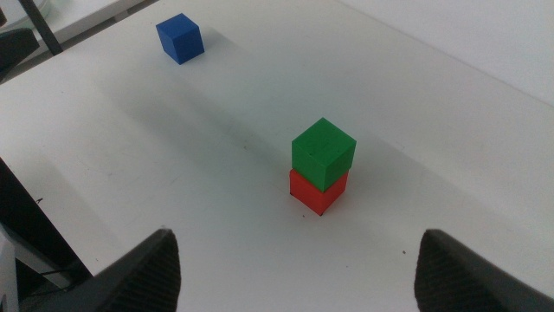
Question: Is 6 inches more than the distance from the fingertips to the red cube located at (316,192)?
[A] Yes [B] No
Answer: [B]

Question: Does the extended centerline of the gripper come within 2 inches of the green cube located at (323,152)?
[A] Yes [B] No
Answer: [B]

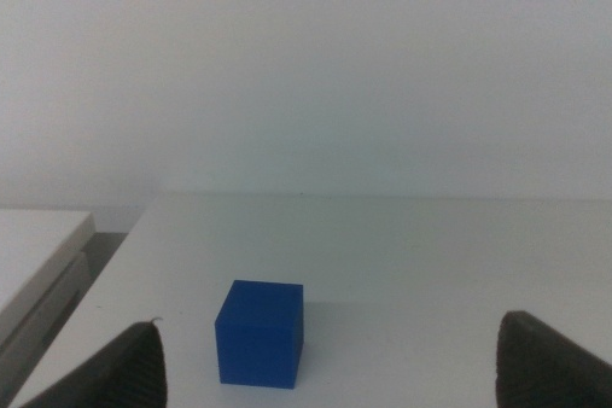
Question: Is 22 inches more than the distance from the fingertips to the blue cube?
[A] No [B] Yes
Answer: [B]

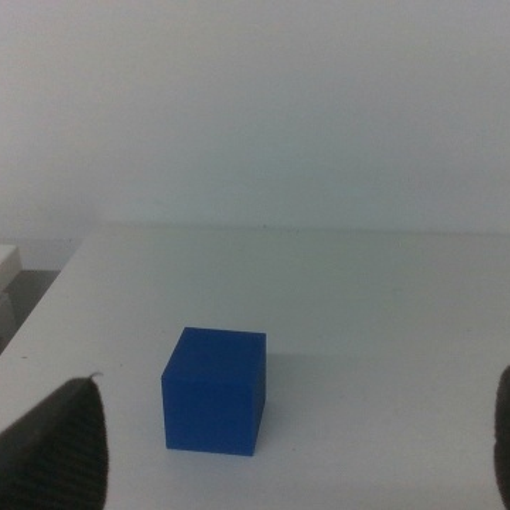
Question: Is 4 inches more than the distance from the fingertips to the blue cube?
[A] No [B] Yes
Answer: [A]

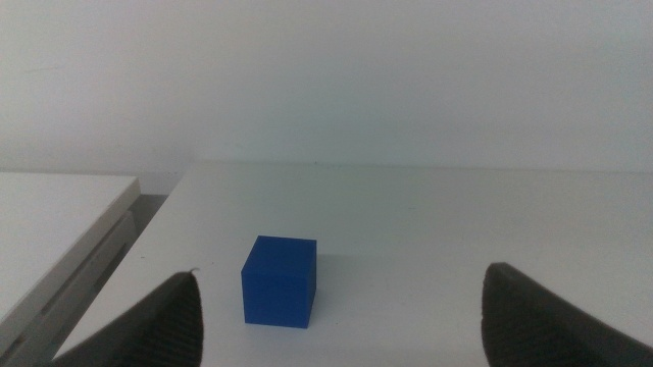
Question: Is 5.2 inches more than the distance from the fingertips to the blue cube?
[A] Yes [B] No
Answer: [B]

